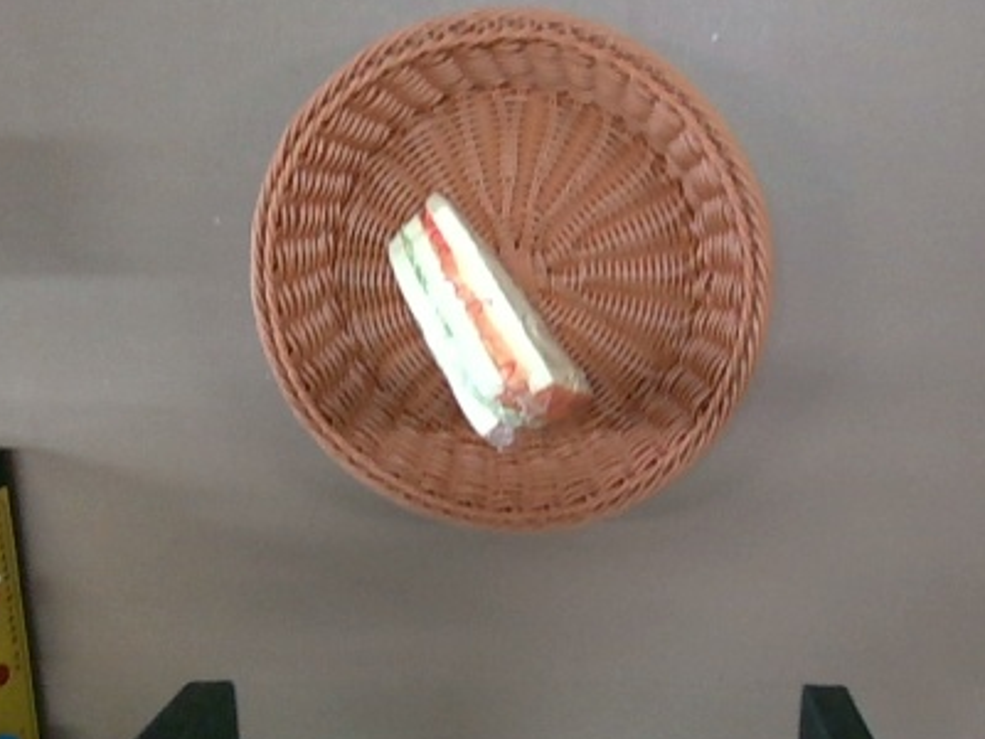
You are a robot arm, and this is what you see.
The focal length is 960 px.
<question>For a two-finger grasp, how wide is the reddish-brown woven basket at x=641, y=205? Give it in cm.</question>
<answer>29.3 centimeters</answer>
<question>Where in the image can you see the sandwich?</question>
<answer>x=483, y=319</answer>
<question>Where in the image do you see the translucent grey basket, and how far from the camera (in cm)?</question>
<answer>Not visible</answer>
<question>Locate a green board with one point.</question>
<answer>Can't see any green board</answer>
